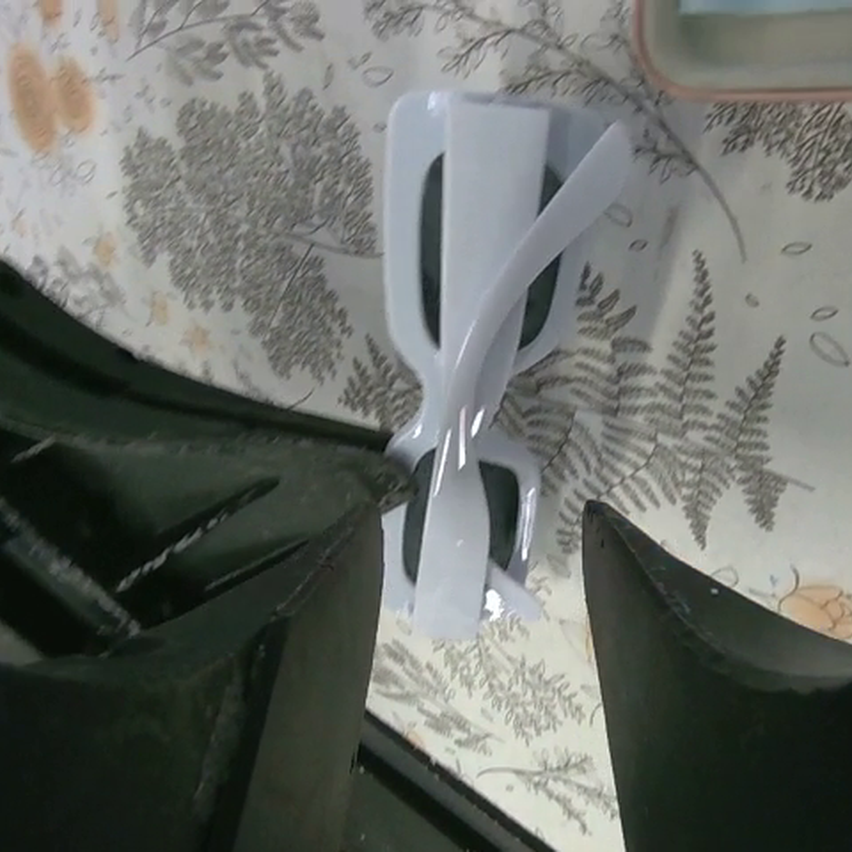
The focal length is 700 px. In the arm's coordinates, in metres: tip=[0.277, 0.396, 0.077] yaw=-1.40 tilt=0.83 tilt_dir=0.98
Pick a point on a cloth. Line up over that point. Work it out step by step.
Cloth: at (801, 373)
Spot straight below the gripper: (617, 444)
Gap right in the image ~ 0.045 m
Gap up in the image ~ 0.028 m
Image right, in the arm's axes = (cos(yaw), sin(yaw)) = (cos(-1.40), sin(-1.40)) = (0.170, -0.985)
Image up, in the arm's axes = (-sin(yaw), cos(yaw)) = (0.985, 0.170)
Move = gap right * image right + gap up * image up = 0.045 * (0.170, -0.985) + 0.028 * (0.985, 0.170) = (0.035, -0.040) m
New position = tip + move = (0.277, 0.396) + (0.035, -0.040) = (0.312, 0.356) m
Distance to move = sqrt(0.035**2 + (-0.040)**2) = 0.053 m
Already lined up (within 0.02 m)? 0.053 >= 0.02, so no
